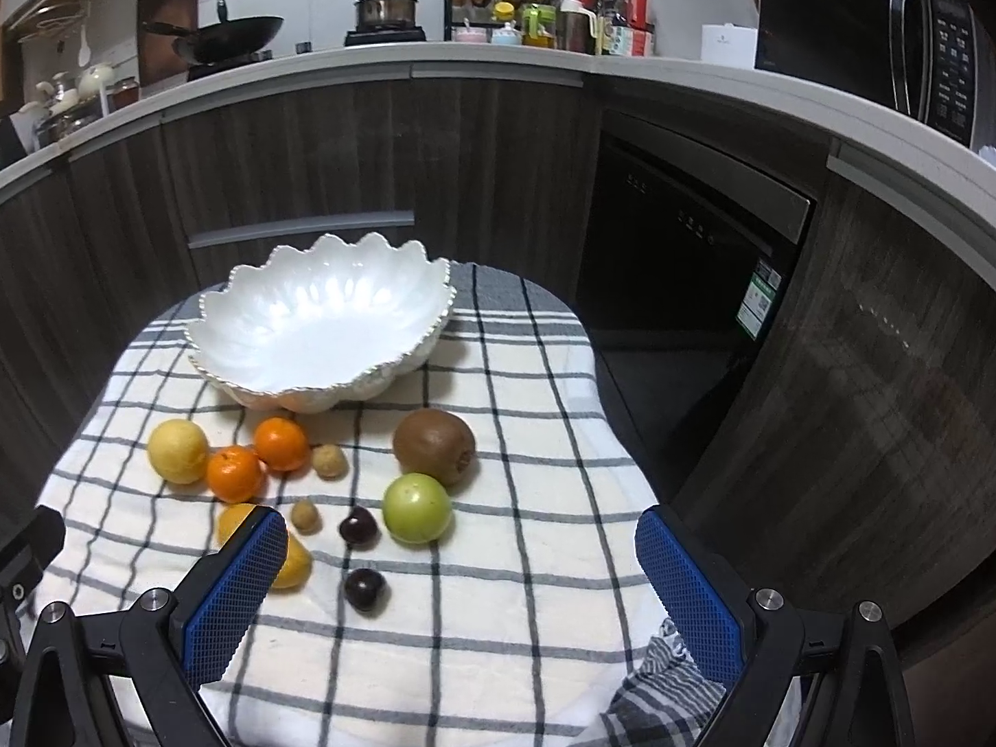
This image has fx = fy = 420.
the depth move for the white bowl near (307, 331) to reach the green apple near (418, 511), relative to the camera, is closer
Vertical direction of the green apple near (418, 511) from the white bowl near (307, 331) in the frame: down
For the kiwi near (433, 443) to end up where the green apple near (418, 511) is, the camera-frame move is 8 millimeters left, 40 millimeters down and 32 millimeters back.
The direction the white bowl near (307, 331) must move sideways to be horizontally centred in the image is right.
